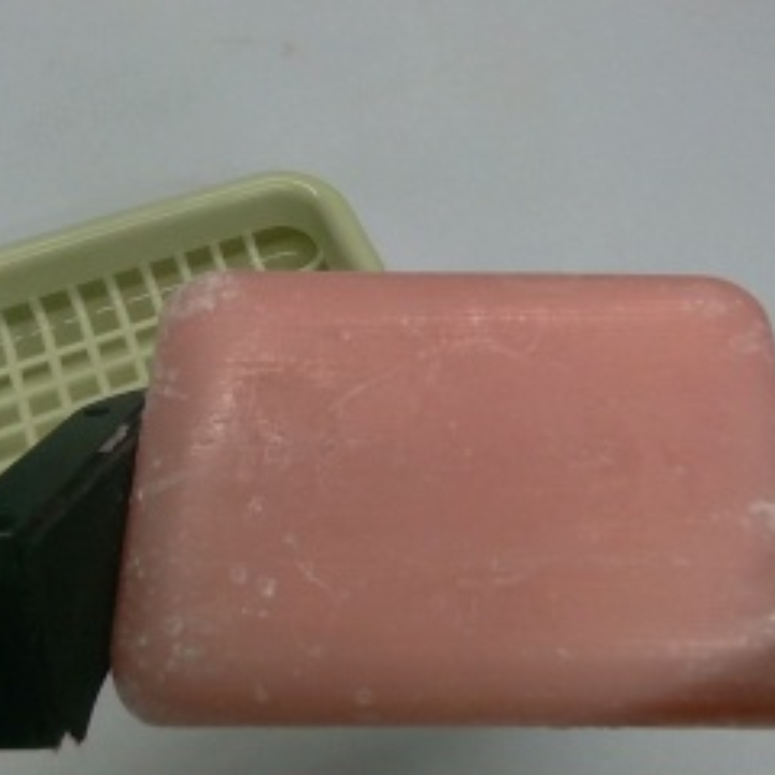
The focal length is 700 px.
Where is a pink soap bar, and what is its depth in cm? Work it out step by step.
Pixel: (476, 527)
Edges: (481, 276), (481, 721)
Size in pixels = 721 - 276 = 445 px
True size: about 4.7 cm
Depth = focal length * true size / size in pixels = 700 * 4.7 / 445 = 7.4 cm
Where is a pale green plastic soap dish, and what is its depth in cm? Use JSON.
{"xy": [4, 340], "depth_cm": 18.2}
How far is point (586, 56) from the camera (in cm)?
27.6
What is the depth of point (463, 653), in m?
0.07
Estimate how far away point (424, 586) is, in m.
0.07
